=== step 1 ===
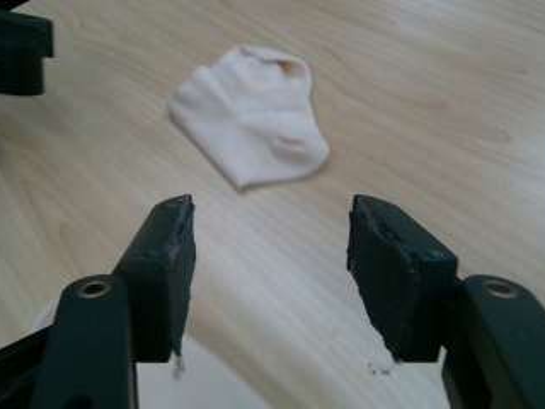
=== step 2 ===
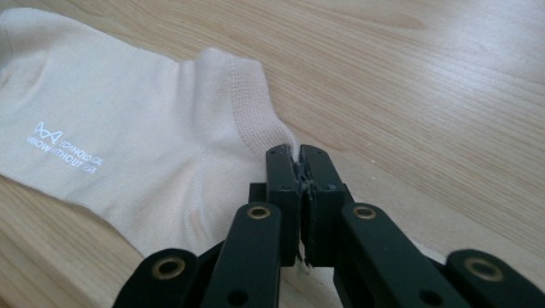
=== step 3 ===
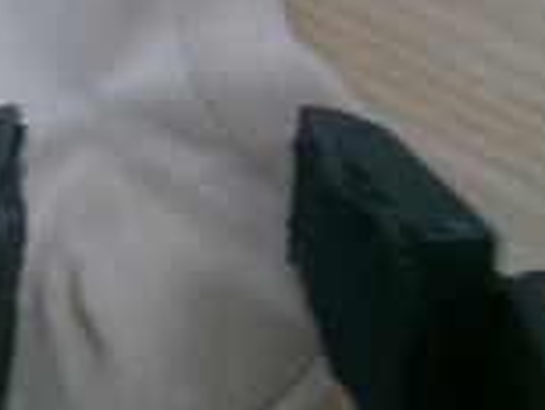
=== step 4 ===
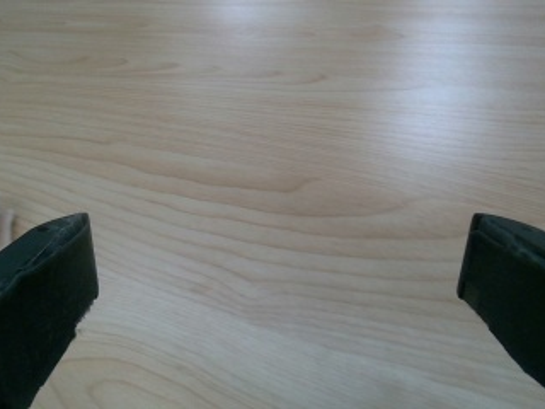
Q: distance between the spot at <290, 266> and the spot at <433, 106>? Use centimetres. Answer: Roughly 13.9 cm.
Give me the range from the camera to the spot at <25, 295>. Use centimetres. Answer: I'd estimate 6.0 cm.
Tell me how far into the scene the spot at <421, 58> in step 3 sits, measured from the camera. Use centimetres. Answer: The camera is 13.8 cm from the spot at <421, 58> in step 3.
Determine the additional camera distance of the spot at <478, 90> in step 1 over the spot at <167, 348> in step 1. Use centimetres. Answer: Just about 18.3 cm.
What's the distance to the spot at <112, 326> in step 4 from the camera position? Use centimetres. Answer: It's about 15.5 cm away.
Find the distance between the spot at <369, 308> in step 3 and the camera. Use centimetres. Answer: 8.0 cm or so.
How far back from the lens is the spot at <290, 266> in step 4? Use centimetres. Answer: About 16.8 cm.
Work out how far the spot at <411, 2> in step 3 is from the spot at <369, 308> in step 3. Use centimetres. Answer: Straight line: 7.9 cm.
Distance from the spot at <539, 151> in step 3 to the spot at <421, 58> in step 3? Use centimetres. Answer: roughly 2.3 cm
